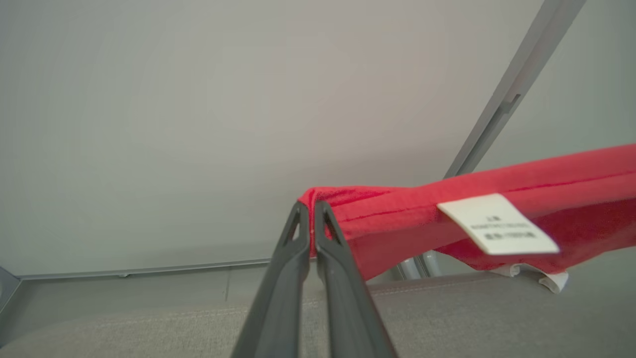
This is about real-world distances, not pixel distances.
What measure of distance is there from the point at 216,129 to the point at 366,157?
0.798ft

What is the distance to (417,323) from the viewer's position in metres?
0.25

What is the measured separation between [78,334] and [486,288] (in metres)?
0.44

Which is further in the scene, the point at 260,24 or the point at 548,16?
the point at 548,16

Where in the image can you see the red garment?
(392, 219)

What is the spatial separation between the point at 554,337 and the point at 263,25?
1.532 feet

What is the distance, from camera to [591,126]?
45.1 cm

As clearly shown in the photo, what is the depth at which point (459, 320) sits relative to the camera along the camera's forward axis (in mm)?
261

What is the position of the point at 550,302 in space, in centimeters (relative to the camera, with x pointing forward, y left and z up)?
(29.0, -28.5, -15.7)

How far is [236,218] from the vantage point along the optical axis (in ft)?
1.62

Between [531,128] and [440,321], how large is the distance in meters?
0.40

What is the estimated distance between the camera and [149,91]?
0.30m

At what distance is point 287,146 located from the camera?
15.26 inches

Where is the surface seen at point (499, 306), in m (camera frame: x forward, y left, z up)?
(0.280, -0.210, -0.153)

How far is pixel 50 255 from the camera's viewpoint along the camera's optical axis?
501mm

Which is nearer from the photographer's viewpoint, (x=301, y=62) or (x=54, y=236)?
(x=301, y=62)

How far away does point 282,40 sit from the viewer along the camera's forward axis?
281 millimetres

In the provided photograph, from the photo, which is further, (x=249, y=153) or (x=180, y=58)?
(x=249, y=153)
